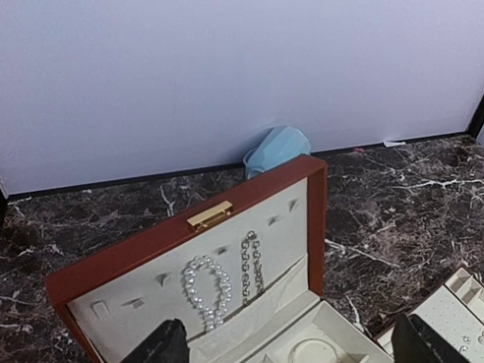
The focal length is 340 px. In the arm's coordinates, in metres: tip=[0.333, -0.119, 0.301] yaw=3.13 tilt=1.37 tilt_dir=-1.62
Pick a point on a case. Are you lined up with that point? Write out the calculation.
Case: at (113, 296)
Spot straight below the gripper: below the image
Offset right in the image ≈ -0.098 m
Offset up in the image ≈ 0.056 m
Image right, in the arm's axes = (cos(yaw), sin(yaw)) = (cos(3.13), sin(3.13)) = (-1.000, 0.012)
Image up, in the arm's axes = (-sin(yaw), cos(yaw)) = (-0.012, -1.000)
Move = offset right × image right + offset up × image up = -0.098 × (-1.000, 0.012) + 0.056 × (-0.012, -1.000) = (0.097, -0.057) m
New position = tip + move = (0.333, -0.119) + (0.097, -0.057) = (0.430, -0.176) m
Length of the move = √(0.097² + (-0.057)²) = 0.113 m
Lined up (within 0.02 m)? 0.113 ≥ 0.02, so no
